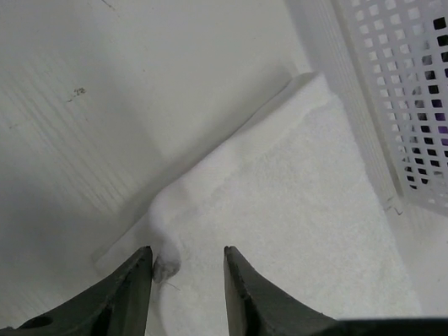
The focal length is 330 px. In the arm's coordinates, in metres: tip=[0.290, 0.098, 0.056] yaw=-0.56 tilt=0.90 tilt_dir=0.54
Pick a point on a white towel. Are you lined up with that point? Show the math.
White towel: at (283, 193)
Spot straight below the gripper: (153, 235)
Error right in the picture: about 0.100 m
Error up in the picture: about 0.021 m
Picture right, in the arm's axes = (cos(yaw), sin(yaw)) = (cos(-0.56), sin(-0.56)) = (0.847, -0.531)
Picture up, in the arm's axes = (-sin(yaw), cos(yaw)) = (0.531, 0.847)
Move = error right * picture right + error up * picture up = 0.100 * (0.847, -0.531) + 0.021 * (0.531, 0.847) = (0.096, -0.035) m
Goal = tip + move = (0.290, 0.098) + (0.096, -0.035) = (0.386, 0.063) m
Length of the move = sqrt(0.096^2 + (-0.035)^2) = 0.102 m
Lined up (within 0.02 m)? 0.102 >= 0.02, so no
